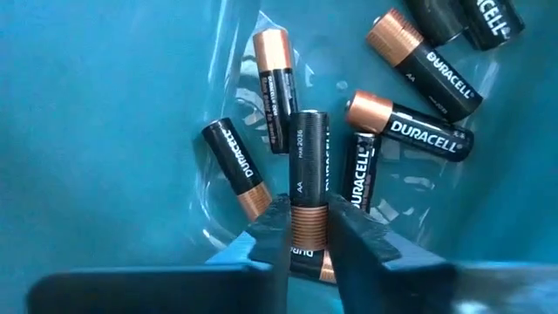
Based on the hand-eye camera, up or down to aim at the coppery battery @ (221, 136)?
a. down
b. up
b
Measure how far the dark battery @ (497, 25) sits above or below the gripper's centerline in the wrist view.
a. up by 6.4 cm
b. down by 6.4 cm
a
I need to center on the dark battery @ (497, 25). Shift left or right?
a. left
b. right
b
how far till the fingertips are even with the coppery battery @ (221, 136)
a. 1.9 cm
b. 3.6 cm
a
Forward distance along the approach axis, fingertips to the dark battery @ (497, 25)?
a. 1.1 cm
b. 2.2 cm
a
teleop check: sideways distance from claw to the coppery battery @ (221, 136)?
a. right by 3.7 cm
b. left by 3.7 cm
b
